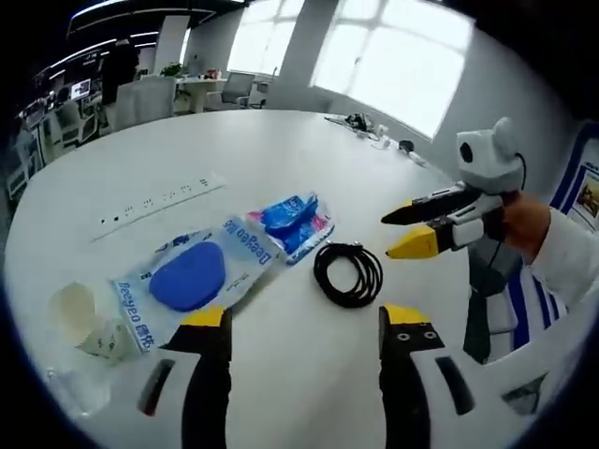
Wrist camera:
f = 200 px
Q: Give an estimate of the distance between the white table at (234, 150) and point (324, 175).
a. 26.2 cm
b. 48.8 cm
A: a.
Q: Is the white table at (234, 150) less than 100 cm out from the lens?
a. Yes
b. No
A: a.
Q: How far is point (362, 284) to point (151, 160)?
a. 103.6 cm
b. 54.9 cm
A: b.
